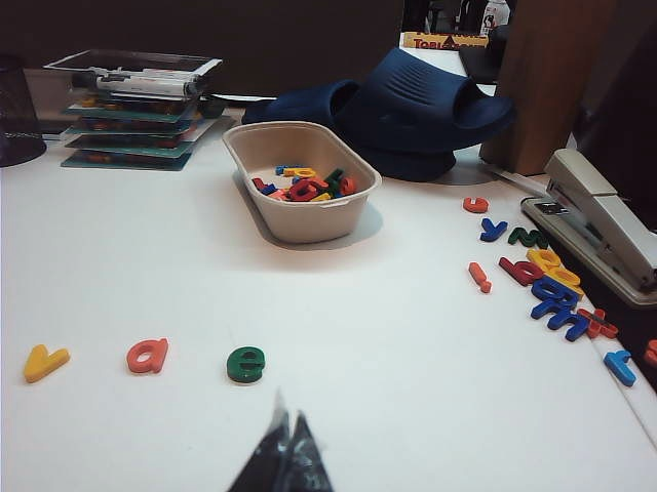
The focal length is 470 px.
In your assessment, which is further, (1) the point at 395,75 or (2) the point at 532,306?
(1) the point at 395,75

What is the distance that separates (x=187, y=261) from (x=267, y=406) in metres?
0.155

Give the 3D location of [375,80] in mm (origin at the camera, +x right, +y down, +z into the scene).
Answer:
(42, -169, 480)

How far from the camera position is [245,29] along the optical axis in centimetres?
61.7

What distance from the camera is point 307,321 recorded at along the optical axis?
0.319 metres

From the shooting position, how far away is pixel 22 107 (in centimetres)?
49.8

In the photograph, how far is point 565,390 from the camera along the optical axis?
0.279 meters

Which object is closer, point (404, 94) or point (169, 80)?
point (404, 94)

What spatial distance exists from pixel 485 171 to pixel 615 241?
8.02 inches

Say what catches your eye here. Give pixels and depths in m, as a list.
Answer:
- stapler (602, 219): 0.372 m
- green letter (247, 364): 0.278 m

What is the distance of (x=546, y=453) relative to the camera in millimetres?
243

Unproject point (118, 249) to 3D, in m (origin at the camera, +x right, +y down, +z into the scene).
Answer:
(-0.174, 0.004, 0.379)

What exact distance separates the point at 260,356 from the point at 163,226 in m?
0.188

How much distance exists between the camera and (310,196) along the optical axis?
429 mm

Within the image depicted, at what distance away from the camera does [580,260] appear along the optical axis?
1.278ft

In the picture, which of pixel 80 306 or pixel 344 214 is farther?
pixel 344 214

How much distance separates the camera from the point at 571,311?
1.110 ft

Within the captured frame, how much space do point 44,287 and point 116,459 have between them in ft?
0.537
